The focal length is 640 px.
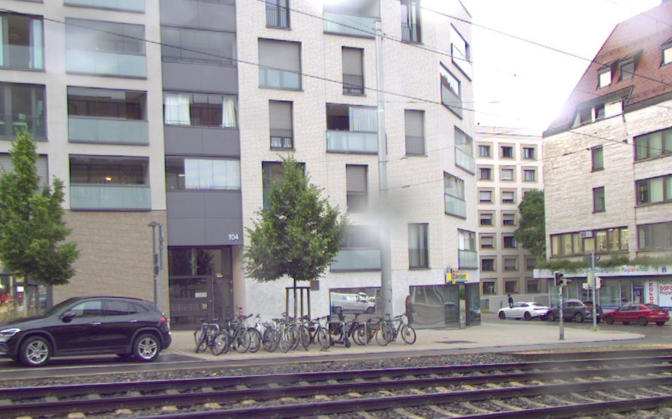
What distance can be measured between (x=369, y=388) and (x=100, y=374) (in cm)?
465

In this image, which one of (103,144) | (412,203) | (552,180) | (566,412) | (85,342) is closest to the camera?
(566,412)

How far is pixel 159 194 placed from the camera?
2826 cm

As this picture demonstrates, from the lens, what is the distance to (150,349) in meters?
15.5

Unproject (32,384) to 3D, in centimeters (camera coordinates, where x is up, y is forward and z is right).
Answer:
(-252, 899, -459)

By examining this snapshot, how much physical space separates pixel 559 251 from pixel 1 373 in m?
51.1

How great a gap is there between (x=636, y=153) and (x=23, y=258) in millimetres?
44650

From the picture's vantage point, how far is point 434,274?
3439 centimetres

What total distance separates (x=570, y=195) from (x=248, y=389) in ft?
165

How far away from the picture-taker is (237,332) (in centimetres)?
1899

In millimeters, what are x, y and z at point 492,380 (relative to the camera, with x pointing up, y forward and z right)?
(-3128, 12212, 2937)

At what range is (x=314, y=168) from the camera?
3191 centimetres

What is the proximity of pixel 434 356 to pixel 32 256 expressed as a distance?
483 inches

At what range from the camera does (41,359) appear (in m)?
13.9

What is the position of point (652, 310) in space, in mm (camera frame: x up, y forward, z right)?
(-6308, 42827, 20008)

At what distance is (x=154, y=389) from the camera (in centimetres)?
1001

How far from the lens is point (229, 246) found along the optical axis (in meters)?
31.5

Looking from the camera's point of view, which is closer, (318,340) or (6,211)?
(6,211)

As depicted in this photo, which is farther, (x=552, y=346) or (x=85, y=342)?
(x=552, y=346)

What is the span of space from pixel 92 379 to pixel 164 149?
807 inches

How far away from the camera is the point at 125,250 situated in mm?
27352

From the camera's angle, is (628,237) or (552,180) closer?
(628,237)

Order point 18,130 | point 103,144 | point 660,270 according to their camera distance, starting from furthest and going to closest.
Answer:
point 660,270
point 103,144
point 18,130
